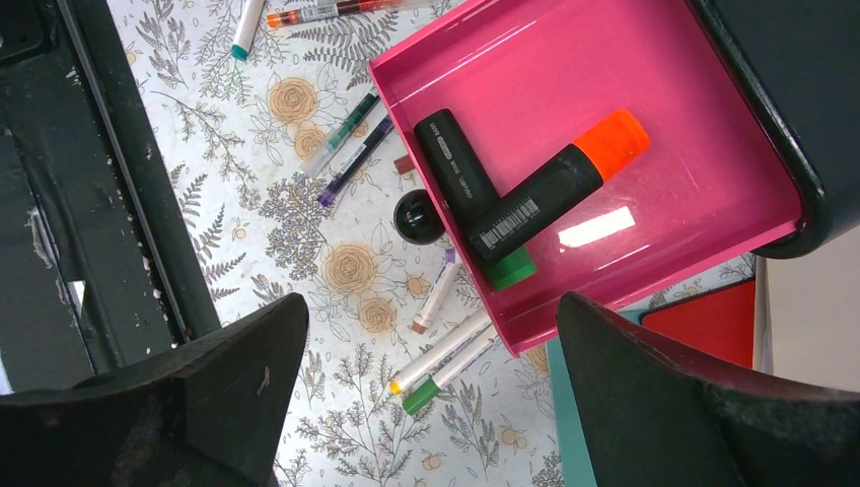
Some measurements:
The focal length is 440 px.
How wide is the orange cap at x=614, y=142, for grasping purposes?
A. 0.032 m
B. 0.010 m
C. 0.018 m
A
In this picture, how far from the camera is the orange cap at x=614, y=142?
A. 0.222 m
B. 0.157 m
C. 0.111 m
D. 0.079 m
A
